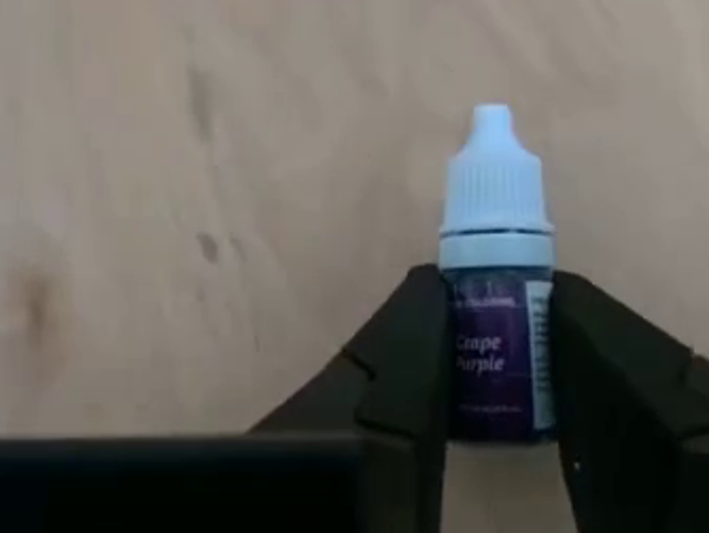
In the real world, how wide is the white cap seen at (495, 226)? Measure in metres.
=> 0.014
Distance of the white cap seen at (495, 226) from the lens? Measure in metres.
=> 0.098
